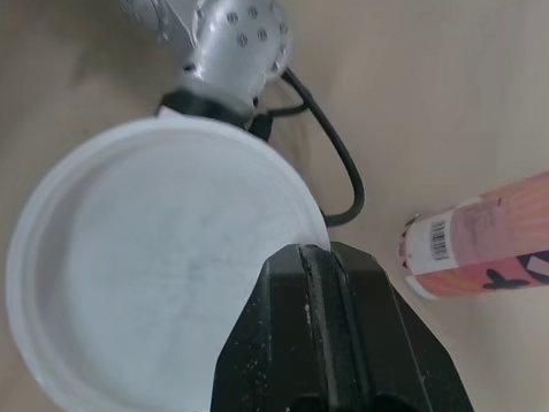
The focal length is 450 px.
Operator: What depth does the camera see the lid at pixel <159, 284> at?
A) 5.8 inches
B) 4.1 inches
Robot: B) 4.1 inches
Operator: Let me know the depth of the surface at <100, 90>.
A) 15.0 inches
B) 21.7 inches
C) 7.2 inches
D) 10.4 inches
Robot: D) 10.4 inches
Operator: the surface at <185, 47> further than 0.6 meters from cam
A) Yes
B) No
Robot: B) No
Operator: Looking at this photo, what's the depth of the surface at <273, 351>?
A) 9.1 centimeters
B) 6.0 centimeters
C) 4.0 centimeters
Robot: B) 6.0 centimeters
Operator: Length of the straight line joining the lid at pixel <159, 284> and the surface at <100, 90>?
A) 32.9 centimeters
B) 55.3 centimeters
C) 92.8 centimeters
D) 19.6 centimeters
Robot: D) 19.6 centimeters
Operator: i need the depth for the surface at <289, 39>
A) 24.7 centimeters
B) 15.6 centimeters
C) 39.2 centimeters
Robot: A) 24.7 centimeters
